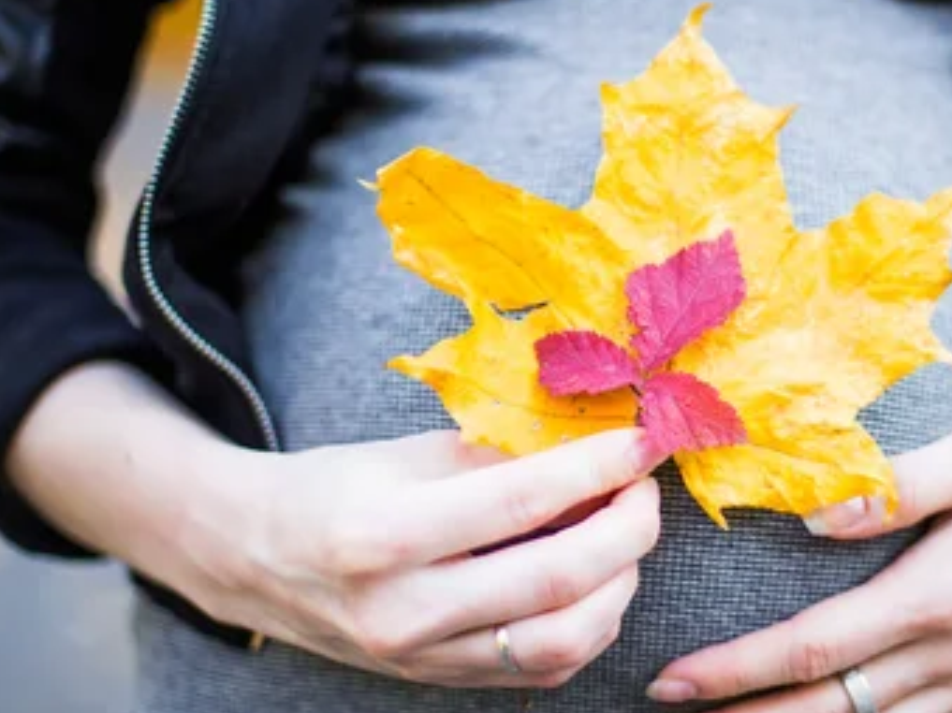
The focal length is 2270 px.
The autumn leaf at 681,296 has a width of 14.5 cm.
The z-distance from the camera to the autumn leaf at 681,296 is 56.0 cm.
